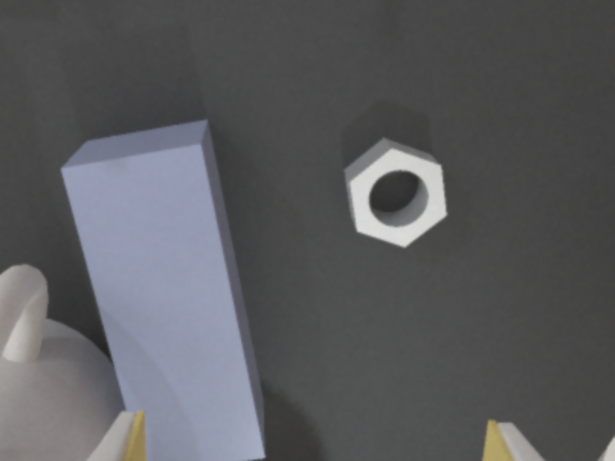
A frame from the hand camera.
Distance, the block at (170, 293) to the nut at (402, 219)? Round it.
Answer: Roughly 7cm
Need depth of the block at (170, 293) from the camera. Round it.
Answer: Roughly 20cm
Please determine how far apart the spot at pixel (470, 290) and the spot at pixel (534, 408) are. Round it.
Answer: Roughly 5cm
